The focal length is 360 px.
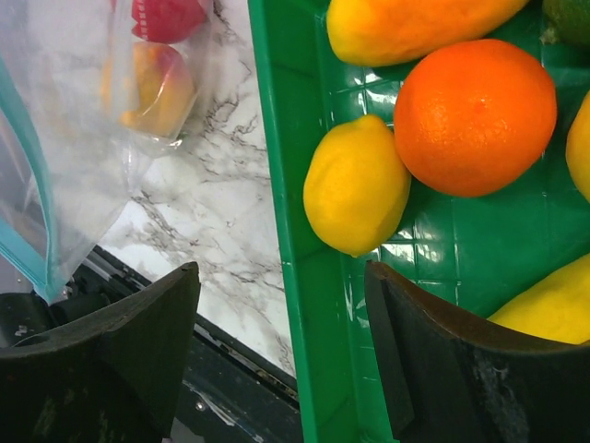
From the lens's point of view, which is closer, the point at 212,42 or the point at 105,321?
the point at 105,321

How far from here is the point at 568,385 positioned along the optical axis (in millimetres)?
43

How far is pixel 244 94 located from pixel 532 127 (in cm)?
22.5

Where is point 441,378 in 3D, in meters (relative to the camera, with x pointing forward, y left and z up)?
(0.073, -0.029, -0.031)

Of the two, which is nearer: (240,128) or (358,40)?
(358,40)

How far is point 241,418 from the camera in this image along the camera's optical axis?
1.245ft

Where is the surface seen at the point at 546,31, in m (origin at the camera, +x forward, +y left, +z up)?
(0.161, -0.112, 0.087)

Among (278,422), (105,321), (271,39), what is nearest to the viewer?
(105,321)

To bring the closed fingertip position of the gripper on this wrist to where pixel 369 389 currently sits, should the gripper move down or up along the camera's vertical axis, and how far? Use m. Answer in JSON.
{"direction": "down", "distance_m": 0.112}

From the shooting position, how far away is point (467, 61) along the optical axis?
0.520ft

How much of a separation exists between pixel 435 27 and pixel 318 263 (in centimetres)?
15.9

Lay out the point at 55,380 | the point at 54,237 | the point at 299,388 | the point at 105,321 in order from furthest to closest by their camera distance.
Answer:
the point at 299,388, the point at 54,237, the point at 105,321, the point at 55,380

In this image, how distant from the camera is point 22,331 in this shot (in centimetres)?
36.9

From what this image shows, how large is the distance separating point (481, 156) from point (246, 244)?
22.4 centimetres

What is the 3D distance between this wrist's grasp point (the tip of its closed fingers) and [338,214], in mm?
73

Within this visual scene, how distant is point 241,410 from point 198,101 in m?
0.315

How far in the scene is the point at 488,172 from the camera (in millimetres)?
167

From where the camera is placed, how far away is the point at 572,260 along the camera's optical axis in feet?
0.663

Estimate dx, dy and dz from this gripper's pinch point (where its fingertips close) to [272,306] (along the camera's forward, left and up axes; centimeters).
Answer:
(18.3, 1.8, -5.6)

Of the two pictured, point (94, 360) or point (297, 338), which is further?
point (297, 338)

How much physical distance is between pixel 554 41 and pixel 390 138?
0.275 feet

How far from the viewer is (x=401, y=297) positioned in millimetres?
101

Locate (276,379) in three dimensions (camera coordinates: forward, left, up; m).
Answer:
(0.346, 0.021, -0.149)

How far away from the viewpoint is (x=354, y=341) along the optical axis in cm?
28.7

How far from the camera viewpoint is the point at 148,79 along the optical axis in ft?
0.928

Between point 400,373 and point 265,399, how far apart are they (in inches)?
11.54

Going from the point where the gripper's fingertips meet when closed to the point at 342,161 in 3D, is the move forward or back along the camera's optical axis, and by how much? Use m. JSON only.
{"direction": "forward", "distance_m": 0.054}
